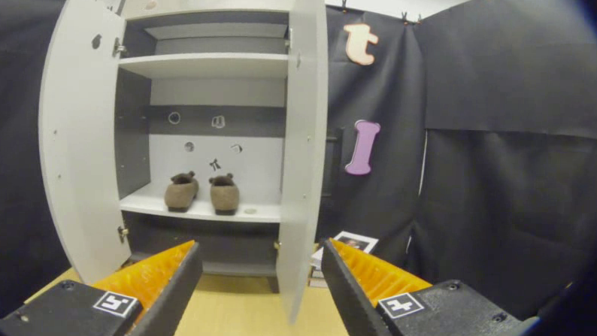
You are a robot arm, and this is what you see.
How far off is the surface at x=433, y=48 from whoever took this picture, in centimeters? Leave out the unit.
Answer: 100.0
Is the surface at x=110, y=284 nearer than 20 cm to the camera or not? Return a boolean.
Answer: True
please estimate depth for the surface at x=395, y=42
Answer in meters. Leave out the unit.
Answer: 1.107
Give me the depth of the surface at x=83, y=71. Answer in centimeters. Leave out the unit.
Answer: 29.8
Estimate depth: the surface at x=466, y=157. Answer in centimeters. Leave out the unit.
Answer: 89.6
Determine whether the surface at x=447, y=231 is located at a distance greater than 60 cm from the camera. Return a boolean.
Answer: True
